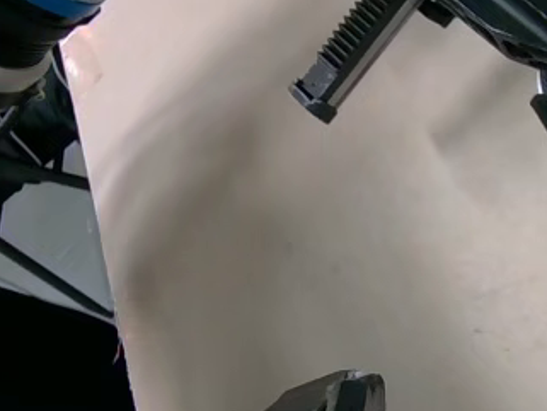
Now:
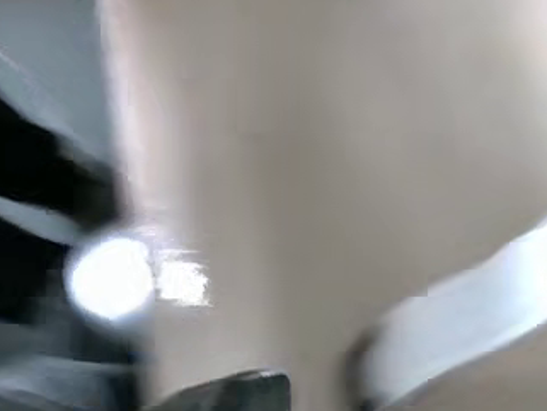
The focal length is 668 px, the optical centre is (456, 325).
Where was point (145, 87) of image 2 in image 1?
[144, 381]
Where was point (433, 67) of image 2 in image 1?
[357, 299]
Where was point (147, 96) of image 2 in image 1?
[146, 388]
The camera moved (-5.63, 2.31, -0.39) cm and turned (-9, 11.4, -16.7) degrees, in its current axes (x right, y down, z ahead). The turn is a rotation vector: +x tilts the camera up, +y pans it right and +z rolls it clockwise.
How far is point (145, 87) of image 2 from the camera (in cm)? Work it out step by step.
Same point in image 1: (144, 381)
Lens distortion: small
Without the rotation = (144, 381) rotated by (9, -11.4, 16.7) degrees = (-27, 151)
Disparity in x = -27 − 145 = -172 px
Pixels from centre = -27 − 456 = -483 px
Depth = (focal length × move right − pixels from centre × move ahead) / disparity = (668 × (-5.63) − (-483) × (-0.39)) / (-172) = (-3760.84 − 188.37) / (-172) = -3949.21 / (-172) = 23.0 cm
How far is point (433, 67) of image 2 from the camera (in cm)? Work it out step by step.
Same point in image 1: (357, 299)
Lens distortion: small
Without the rotation = (357, 299) rotated by (9, -11.4, 16.7) degrees = (242, 140)
Disparity in x = 242 − 433 = -191 px
Pixels from centre = 242 − 456 = -214 px
Depth = (focal length × move right − pixels from centre × move ahead) / disparity = (668 × (-5.63) − (-214) × (-0.39)) / (-191) = (-3760.84 − 83.46) / (-191) = -3844.3 / (-191) = 20.1 cm
